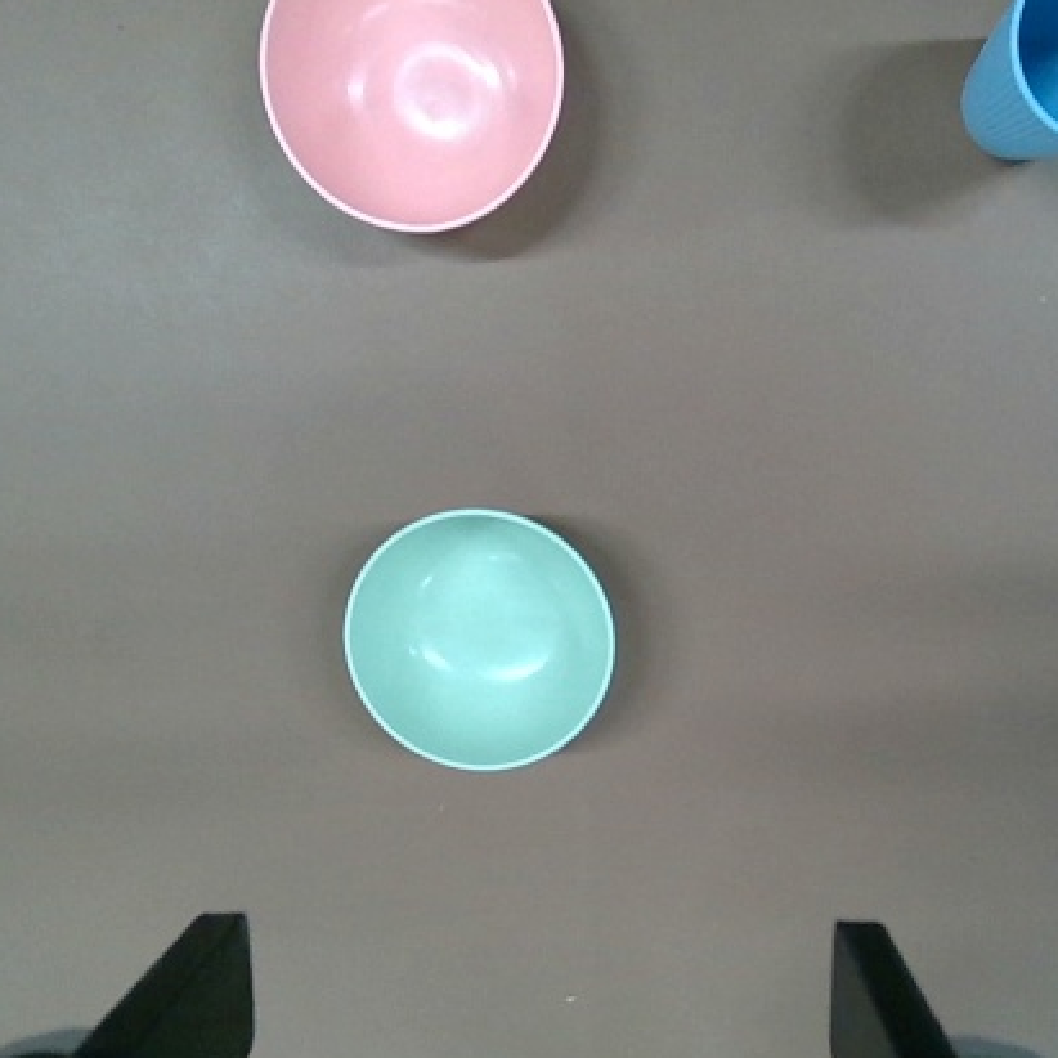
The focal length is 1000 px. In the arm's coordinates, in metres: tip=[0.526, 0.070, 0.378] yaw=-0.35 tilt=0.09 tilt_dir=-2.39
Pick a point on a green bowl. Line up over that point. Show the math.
Green bowl: at (482, 634)
Going straight down, the gripper lands at: (617, 554)
Error right in the picture ≈ -0.074 m
Error up in the picture ≈ -0.043 m
Picture right, in the arm's axes = (cos(yaw), sin(yaw)) = (cos(-0.35), sin(-0.35)) = (0.939, -0.343)
Picture up, in the arm's axes = (-sin(yaw), cos(yaw)) = (0.343, 0.939)
Move = error right × picture right + error up × picture up = -0.074 × (0.939, -0.343) + (-0.043) × (0.343, 0.939) = (-0.084, -0.015) m
Target = tip + move = (0.526, 0.070) + (-0.084, -0.015) = (0.442, 0.055) m
Length of the move = √((-0.084)² + (-0.015)²) = 0.085 m
Lined up already (within 0.02 m)? 0.085 ≥ 0.02, so no
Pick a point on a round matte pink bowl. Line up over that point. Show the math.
Round matte pink bowl: at (413, 73)
Going straight down, the gripper lands at: (617, 554)
Error right in the picture ≈ -0.096 m
Error up in the picture ≈ 0.239 m
Picture right, in the arm's axes = (cos(yaw), sin(yaw)) = (cos(-0.35), sin(-0.35)) = (0.939, -0.343)
Picture up, in the arm's axes = (-sin(yaw), cos(yaw)) = (0.343, 0.939)
Move = error right × picture right + error up × picture up = -0.096 × (0.939, -0.343) + 0.239 × (0.343, 0.939) = (-0.008, 0.257) m
Target = tip + move = (0.526, 0.070) + (-0.008, 0.257) = (0.518, 0.327) m
Length of the move = √((-0.008)² + 0.257²) = 0.257 m
Lined up already (within 0.02 m)? 0.257 ≥ 0.02, so no
